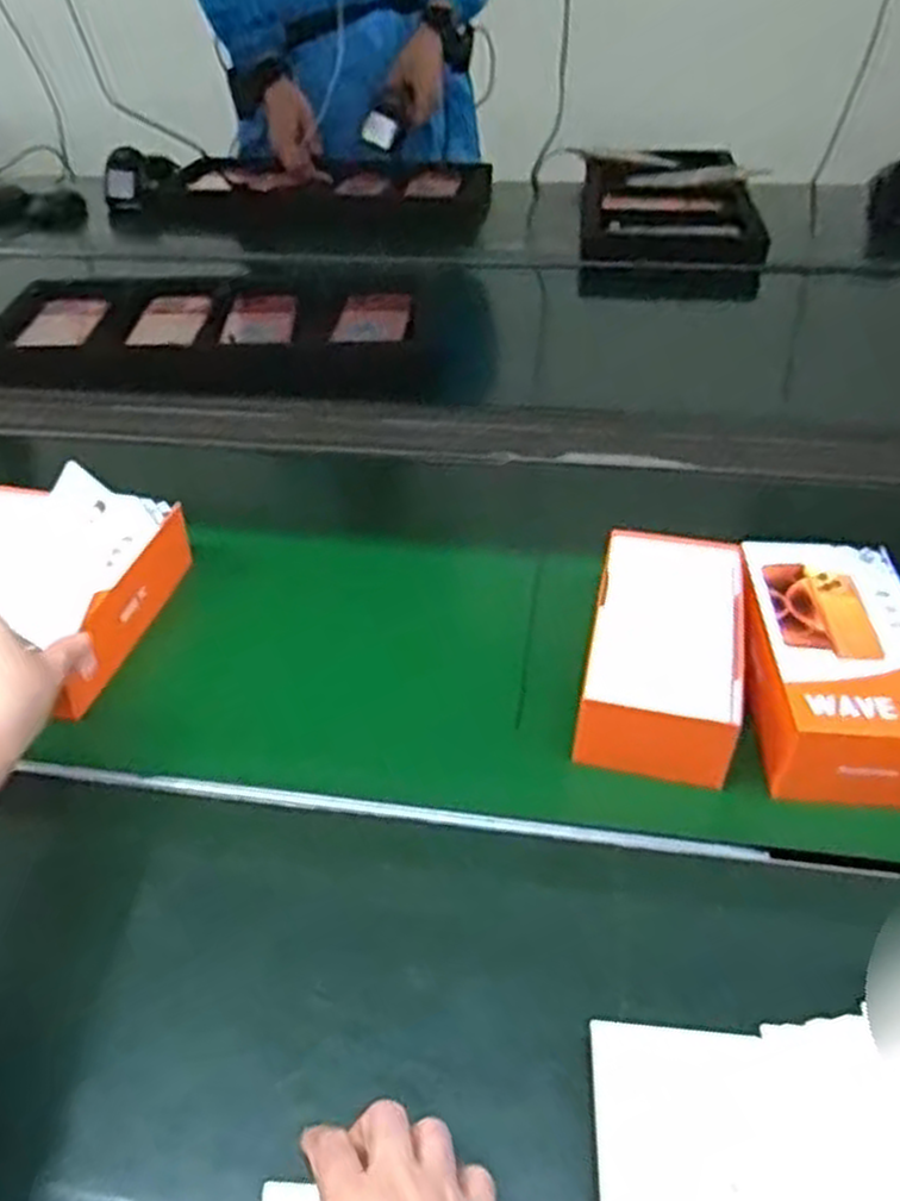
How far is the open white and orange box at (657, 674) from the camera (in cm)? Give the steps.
Opposite edges: (687, 537), (647, 778)
Physical size: about 15.4 cm
Size in pixels = sqrt((687 - 647)^2 + (778 - 537)^2) = 244 px
Focal length: about 950 px
Depth = focal length * physical size / size in pixels = 950 * 15.4 / 244 = 60.0 cm
